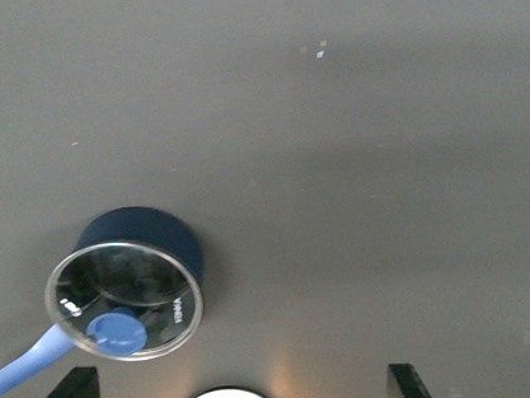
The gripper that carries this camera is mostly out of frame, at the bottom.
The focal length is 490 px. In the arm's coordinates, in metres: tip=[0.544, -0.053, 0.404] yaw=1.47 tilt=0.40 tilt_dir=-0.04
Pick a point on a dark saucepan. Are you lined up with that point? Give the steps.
Dark saucepan: at (129, 288)
Spot straight below the gripper: (253, 88)
Gap right in the picture ≈ -0.149 m
Gap up in the picture ≈ -0.204 m
Picture right, in the arm's axes = (cos(yaw), sin(yaw)) = (cos(1.47), sin(1.47)) = (0.101, 0.995)
Picture up, in the arm's axes = (-sin(yaw), cos(yaw)) = (-0.995, 0.101)
Move = gap right × picture right + gap up × picture up = -0.149 × (0.101, 0.995) + (-0.204) × (-0.995, 0.101) = (0.188, -0.169) m
New position = tip + move = (0.544, -0.053) + (0.188, -0.169) = (0.732, -0.222) m
Length of the move = √(0.188² + (-0.169)²) = 0.253 m
Lined up (within 0.02 m)? 0.253 ≥ 0.02, so no
